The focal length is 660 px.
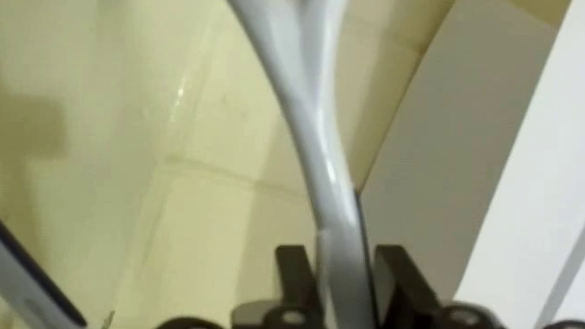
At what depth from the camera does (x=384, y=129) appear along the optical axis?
325mm

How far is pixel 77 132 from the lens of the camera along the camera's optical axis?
252 millimetres

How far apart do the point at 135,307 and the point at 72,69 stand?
0.112 meters

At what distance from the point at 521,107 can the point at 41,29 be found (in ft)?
0.577

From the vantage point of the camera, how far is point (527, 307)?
0.318 metres

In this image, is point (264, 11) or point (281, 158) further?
point (281, 158)

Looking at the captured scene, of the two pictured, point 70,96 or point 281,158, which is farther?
point 281,158

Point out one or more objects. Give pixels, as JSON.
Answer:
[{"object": "hanger bar", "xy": [297, 62]}]

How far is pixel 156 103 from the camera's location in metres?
0.263

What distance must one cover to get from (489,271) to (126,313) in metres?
0.163

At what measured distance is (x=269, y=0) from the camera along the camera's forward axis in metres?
0.151

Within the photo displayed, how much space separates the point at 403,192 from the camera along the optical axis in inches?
11.72

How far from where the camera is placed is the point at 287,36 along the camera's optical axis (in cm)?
15.3

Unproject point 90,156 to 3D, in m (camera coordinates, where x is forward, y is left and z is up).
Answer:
(0.255, 0.080, 0.003)

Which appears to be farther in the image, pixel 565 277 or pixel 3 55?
pixel 565 277

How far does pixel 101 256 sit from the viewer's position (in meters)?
0.262

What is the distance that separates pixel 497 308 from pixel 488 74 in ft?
0.343

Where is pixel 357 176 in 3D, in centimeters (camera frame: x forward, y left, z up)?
(32.5, -3.1, -0.6)
